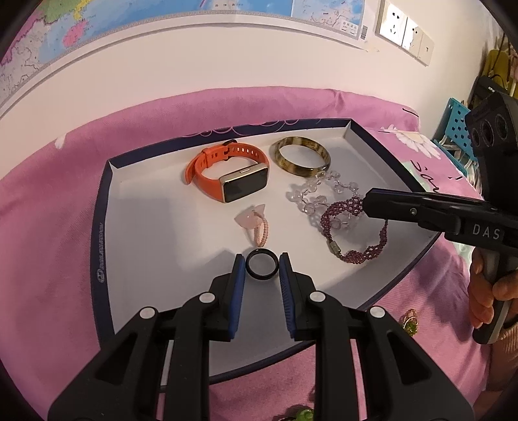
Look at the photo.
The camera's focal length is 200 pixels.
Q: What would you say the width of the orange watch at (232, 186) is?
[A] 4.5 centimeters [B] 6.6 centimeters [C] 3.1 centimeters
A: [B]
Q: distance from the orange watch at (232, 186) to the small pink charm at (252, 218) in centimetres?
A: 2.9 centimeters
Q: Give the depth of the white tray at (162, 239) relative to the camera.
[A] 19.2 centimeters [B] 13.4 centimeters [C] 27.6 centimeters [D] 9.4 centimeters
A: [B]
